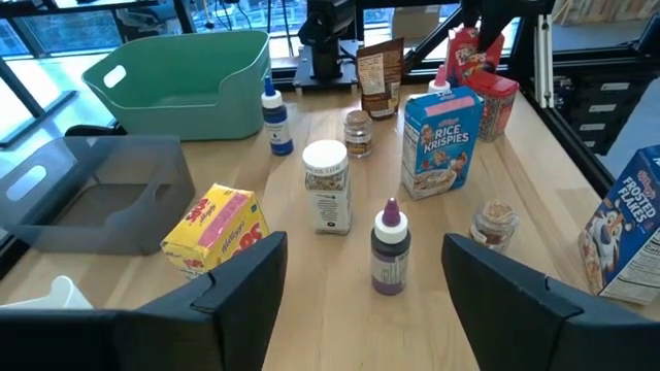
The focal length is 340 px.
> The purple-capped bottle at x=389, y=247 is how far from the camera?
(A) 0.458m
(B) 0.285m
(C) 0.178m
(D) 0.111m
B
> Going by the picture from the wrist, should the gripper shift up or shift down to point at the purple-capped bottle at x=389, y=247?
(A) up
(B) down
B
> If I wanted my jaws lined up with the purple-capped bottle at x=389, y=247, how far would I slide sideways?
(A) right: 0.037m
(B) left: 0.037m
A
